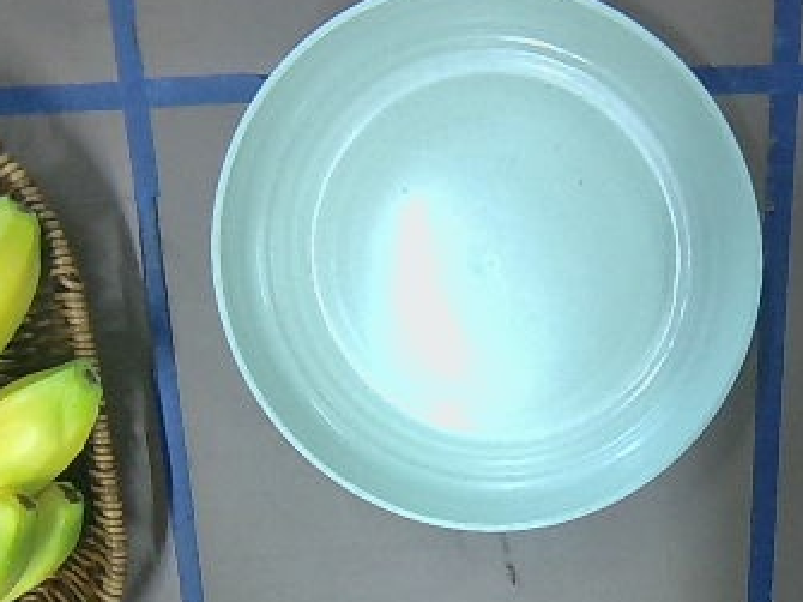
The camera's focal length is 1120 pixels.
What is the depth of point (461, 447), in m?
0.439
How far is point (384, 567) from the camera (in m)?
0.469
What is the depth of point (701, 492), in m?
0.449
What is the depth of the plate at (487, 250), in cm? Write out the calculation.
Physical size: about 19.7 cm
Opposite edges: (212, 254), (761, 254)
Size in pixels = 761 - 212 = 549 px
Depth = focal length * physical size / size in pixels = 1120 * 19.7 / 549 = 40.2 cm
